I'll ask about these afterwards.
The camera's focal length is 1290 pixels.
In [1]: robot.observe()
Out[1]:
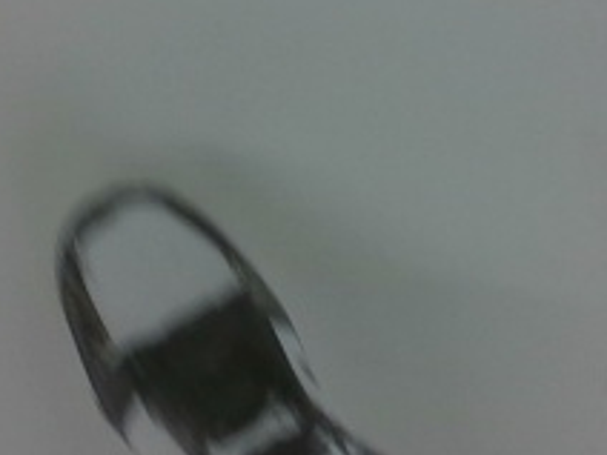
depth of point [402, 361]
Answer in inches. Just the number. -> 14.1
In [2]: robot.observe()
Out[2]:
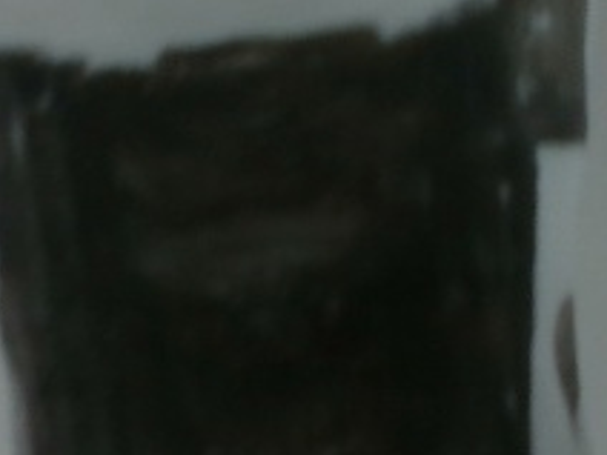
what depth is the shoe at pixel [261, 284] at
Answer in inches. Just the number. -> 3.2
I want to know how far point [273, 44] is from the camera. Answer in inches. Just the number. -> 3.1
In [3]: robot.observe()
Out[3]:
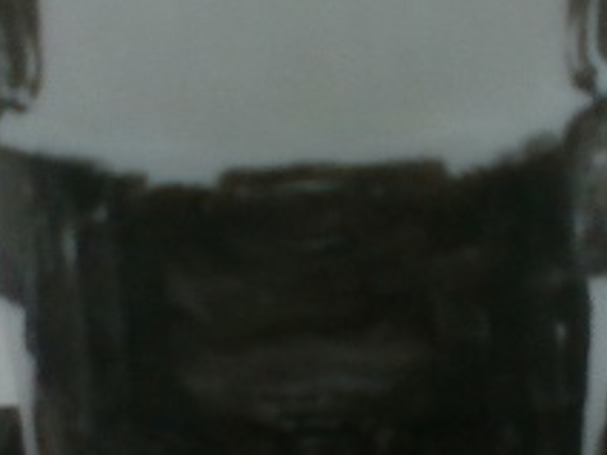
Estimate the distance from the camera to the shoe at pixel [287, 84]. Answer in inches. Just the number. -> 3.2
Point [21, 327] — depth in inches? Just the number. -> 3.5
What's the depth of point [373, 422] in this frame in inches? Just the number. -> 3.3
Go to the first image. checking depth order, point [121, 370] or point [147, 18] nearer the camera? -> point [121, 370]
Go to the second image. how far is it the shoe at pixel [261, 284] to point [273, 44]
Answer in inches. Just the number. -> 0.6
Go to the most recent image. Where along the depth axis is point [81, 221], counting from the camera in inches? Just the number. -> 3.2
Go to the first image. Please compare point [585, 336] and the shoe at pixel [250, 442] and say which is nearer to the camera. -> shoe at pixel [250, 442]
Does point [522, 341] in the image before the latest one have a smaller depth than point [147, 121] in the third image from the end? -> yes
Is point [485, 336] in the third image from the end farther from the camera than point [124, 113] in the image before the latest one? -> yes
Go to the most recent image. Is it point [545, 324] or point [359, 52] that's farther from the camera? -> point [545, 324]
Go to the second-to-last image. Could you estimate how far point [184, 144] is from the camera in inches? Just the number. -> 3.1
